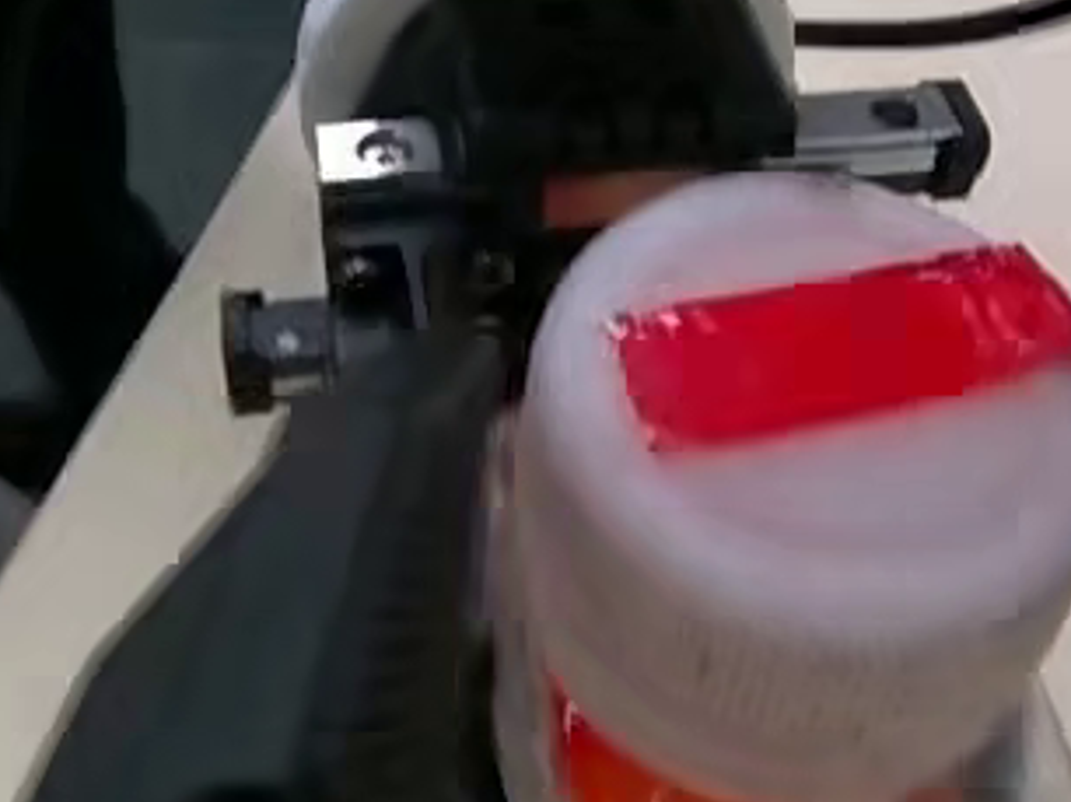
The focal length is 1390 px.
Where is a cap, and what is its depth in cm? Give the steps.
Location: (810, 386)
Endpoints: (674, 780), (915, 201)
Size in the image = sqrt((915 - 674)**2 + (780 - 201)**2) = 627 px
Actual size ~ 4.7 cm
Distance = focal length * actual size / size in the image = 1390 * 4.7 / 627 = 10.4 cm
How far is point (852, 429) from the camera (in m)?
0.10
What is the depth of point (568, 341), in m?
0.10
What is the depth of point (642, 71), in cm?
15.4
